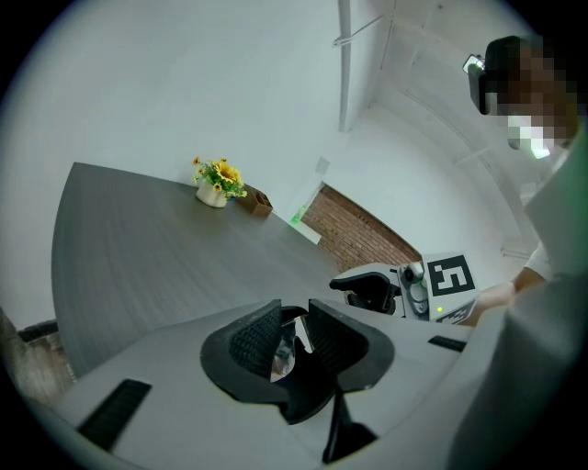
> How far is point column 309, row 230 to point column 255, row 237? Give it in meters. Just the number.
1.19
> Is point column 255, row 237 at less than 0.3 m from the camera?
No.
> What distance separates point column 309, row 230 from the camera? Give it in meters. Just the number.
1.66
> Can you tell how far point column 310, row 214 is from the camera? Give it in meters. Just the number.
2.18
> What's the as-the-crow-flies distance from point column 176, row 173 to point column 415, row 237? Give it in meters. Just the number.
2.57
> What's the camera depth reading for point column 415, row 237? Give it in meters. Just the number.
1.62
